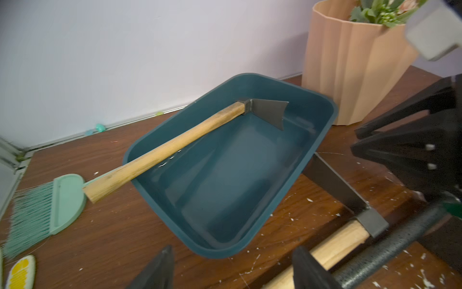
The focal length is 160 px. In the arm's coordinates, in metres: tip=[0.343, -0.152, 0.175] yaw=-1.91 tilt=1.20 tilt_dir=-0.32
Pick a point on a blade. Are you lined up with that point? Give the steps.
Blade: at (268, 109)
Where the gripper would land if lowered straight down: (237, 284)
Offset right in the image ≈ 0.083 m
Offset up in the image ≈ 0.301 m
Image right, in the arm's axes = (cos(yaw), sin(yaw)) = (cos(-1.91), sin(-1.91)) = (-0.333, -0.943)
Image up, in the arm's axes = (-sin(yaw), cos(yaw)) = (0.943, -0.333)
Move = offset right · image right + offset up · image up = 0.083 · (-0.333, -0.943) + 0.301 · (0.943, -0.333) = (0.256, -0.179) m
Target = tip + move = (0.343, -0.152) + (0.256, -0.179) = (0.599, -0.331) m
Length of the move = √(0.256² + (-0.179)²) = 0.312 m
Lined up (within 0.02 m)? 0.312 ≥ 0.02, so no
